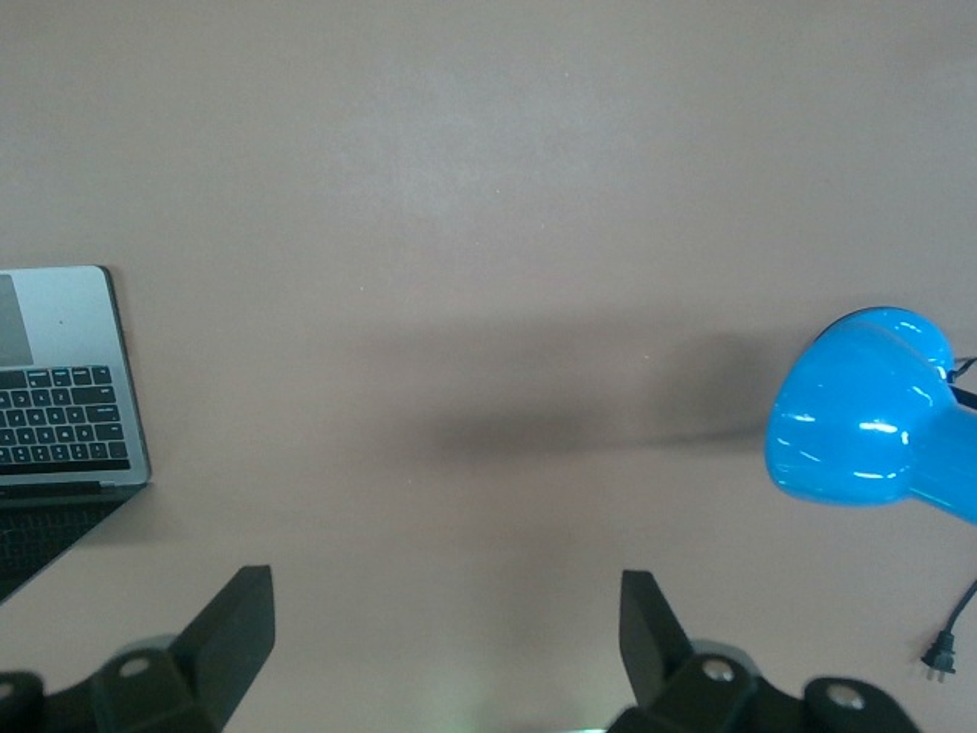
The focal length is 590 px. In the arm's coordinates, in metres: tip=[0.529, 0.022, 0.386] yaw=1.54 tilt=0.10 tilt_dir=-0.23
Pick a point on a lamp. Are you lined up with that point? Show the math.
Lamp: pixel (870, 426)
Spot straight below the gripper: (484, 344)
Offset right in the image ≈ 0.209 m
Offset up in the image ≈ -0.005 m
Image right, in the arm's axes = (cos(yaw), sin(yaw)) = (cos(1.54), sin(1.54)) = (0.031, 1.000)
Image up, in the arm's axes = (-sin(yaw), cos(yaw)) = (-1.000, 0.031)
Move = offset right × image right + offset up × image up = 0.209 × (0.031, 1.000) + (-0.005) × (-1.000, 0.031) = (0.011, 0.209) m
Target = tip + move = (0.529, 0.022) + (0.011, 0.209) = (0.540, 0.231) m
Length of the move = √(0.011² + 0.209²) = 0.209 m
Lined up (within 0.02 m)? 0.209 ≥ 0.02, so no
